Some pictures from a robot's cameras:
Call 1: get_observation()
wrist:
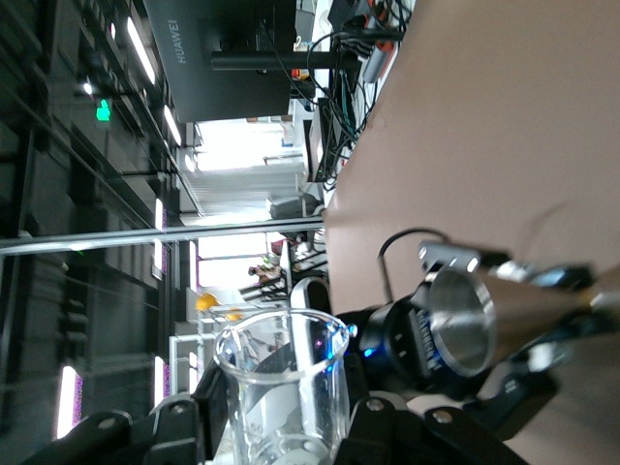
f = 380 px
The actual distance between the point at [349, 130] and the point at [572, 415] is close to 29 inches.
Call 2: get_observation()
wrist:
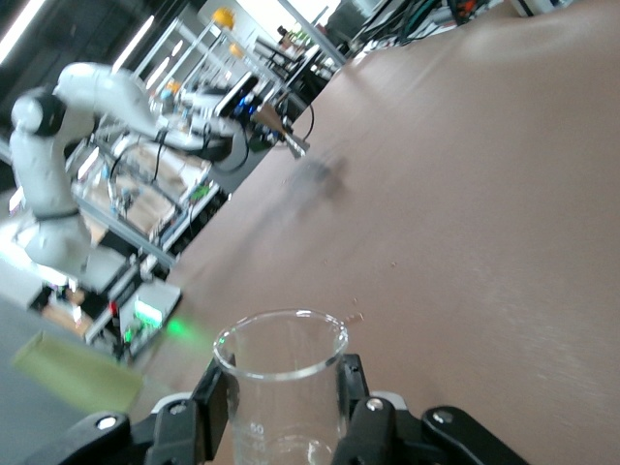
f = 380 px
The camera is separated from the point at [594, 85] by 13 inches.
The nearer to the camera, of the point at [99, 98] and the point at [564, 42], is the point at [564, 42].
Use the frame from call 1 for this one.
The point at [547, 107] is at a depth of 12 inches.
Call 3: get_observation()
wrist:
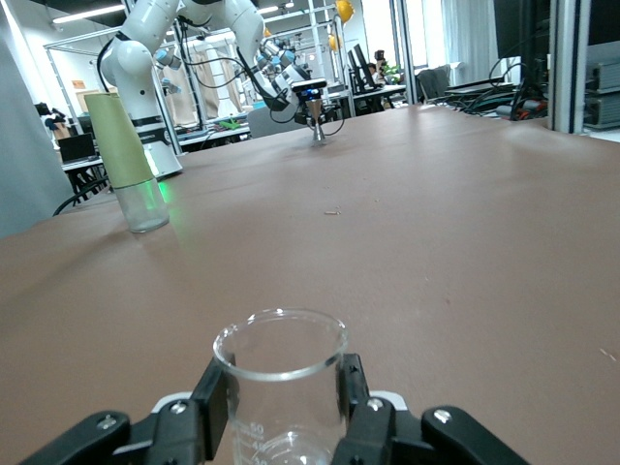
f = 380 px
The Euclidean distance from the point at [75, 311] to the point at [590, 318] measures 19 inches.
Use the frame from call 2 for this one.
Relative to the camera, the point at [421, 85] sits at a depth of 27 inches.
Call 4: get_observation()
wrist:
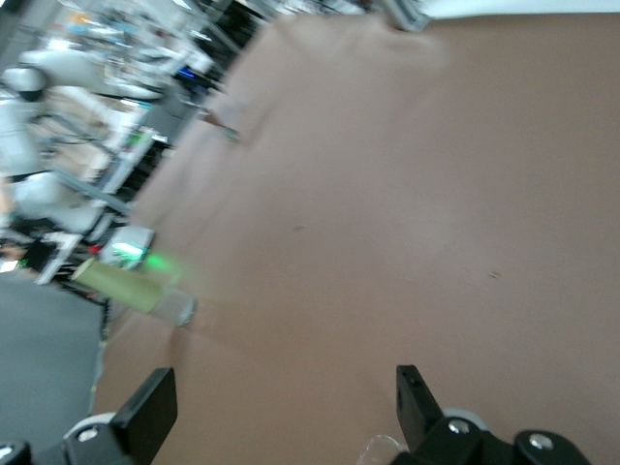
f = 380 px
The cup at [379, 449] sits 15 inches from the camera.
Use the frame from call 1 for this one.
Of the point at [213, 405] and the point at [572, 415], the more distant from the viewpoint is the point at [572, 415].
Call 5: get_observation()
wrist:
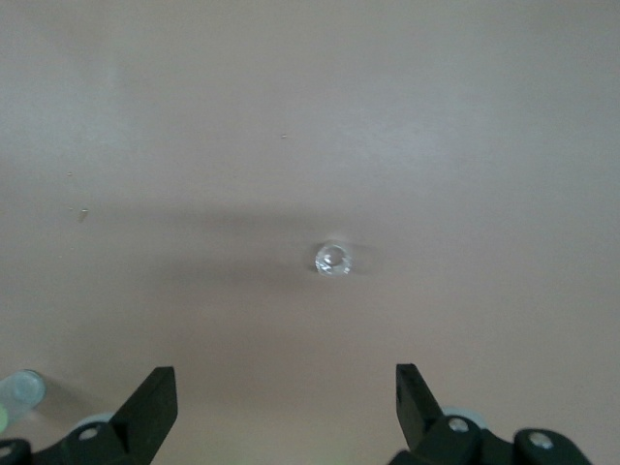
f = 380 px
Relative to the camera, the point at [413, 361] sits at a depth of 25 inches.
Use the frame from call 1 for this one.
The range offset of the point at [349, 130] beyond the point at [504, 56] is 21 inches.
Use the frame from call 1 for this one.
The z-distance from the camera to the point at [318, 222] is 56 inches.
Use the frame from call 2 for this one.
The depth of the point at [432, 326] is 12 inches.
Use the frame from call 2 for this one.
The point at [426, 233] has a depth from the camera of 15 inches.
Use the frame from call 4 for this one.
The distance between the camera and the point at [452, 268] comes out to 17 inches.
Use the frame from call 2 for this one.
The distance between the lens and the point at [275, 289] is 24 inches.
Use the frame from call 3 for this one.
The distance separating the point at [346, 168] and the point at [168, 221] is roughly 15 inches.
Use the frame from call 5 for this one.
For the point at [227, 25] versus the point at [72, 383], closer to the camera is the point at [227, 25].
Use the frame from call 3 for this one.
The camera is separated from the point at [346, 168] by 32 inches.
